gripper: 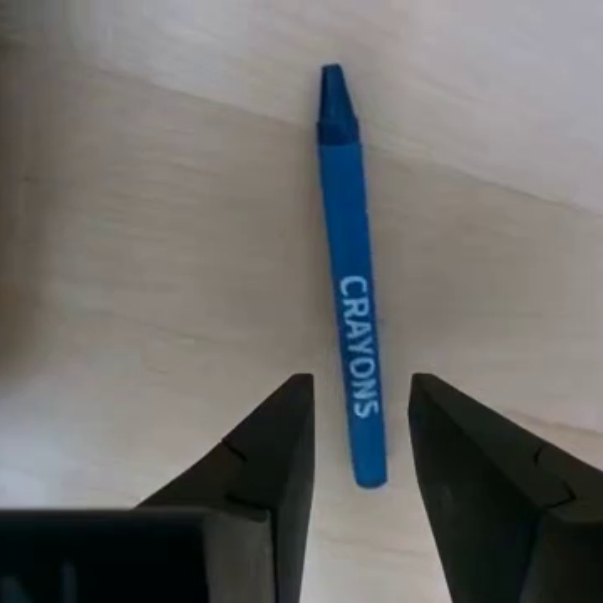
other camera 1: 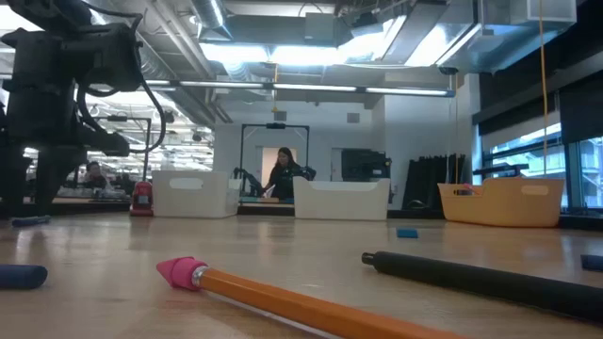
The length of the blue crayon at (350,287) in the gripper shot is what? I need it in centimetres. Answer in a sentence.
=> It's 8.8 cm long.
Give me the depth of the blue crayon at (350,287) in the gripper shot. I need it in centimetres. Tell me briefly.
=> Approximately 10.4 cm.
